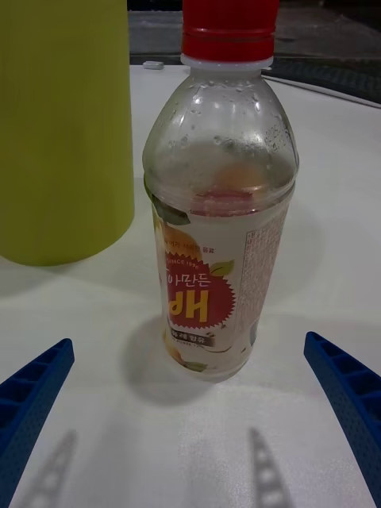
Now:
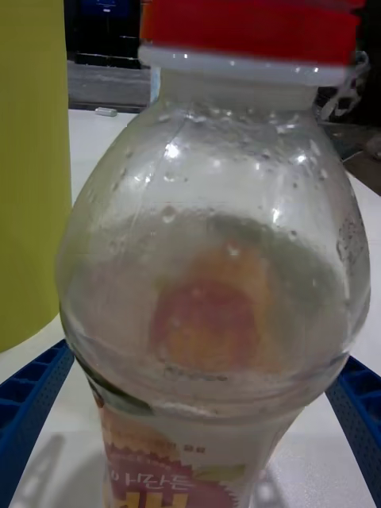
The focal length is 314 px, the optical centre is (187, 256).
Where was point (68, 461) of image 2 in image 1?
[136, 320]
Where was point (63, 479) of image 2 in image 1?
[134, 328]
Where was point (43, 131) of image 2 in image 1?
[114, 90]
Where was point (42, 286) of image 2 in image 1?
[113, 209]
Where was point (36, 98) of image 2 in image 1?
[109, 65]
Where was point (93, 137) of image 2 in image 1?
[143, 91]
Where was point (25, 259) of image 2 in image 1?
[103, 187]
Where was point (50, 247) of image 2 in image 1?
[118, 179]
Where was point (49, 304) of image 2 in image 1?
[118, 224]
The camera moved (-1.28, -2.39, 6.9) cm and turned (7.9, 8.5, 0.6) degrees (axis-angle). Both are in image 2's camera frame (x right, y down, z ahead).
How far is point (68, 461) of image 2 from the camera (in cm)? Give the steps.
Match in image 1: (136, 320)
Lens distortion: too large to triangulate
Depth ~ 16.3 cm
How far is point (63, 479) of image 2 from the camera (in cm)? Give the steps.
Match in image 1: (134, 328)
Lens distortion: too large to triangulate
Depth ~ 15.6 cm
